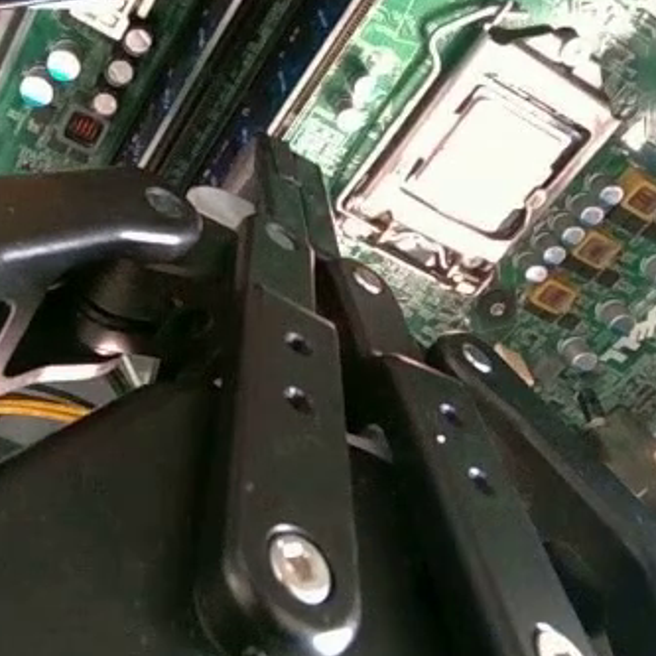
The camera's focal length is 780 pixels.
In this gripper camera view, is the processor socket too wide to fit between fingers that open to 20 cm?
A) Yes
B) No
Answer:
B) No
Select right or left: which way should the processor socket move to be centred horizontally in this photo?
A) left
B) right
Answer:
A) left
